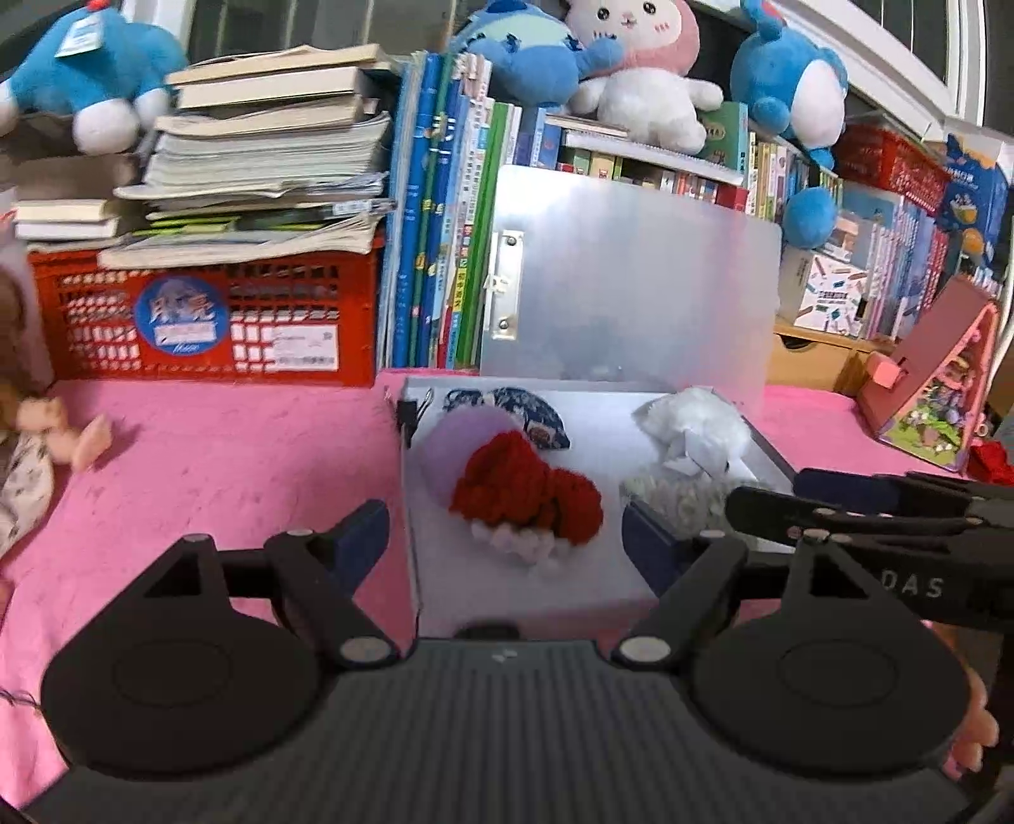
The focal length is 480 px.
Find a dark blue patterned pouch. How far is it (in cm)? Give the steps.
Position in the image: (507, 406)
Edge pixels: (458, 389), (565, 432)
Apparent size = sqrt((565 - 458)**2 + (432 - 389)**2) = 115 px
Actual size ~ 8.9 cm
Depth = focal length * actual size / apparent size = 480 * 8.9 / 115 = 37.1 cm
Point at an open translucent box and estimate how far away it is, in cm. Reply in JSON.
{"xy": [571, 590], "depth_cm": 25.0}
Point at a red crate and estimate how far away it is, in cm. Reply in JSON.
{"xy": [203, 317], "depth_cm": 35.9}
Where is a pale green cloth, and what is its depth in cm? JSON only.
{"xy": [672, 495], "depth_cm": 26.8}
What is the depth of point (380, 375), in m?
0.435
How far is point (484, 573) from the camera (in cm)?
25.1
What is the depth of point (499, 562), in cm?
25.9
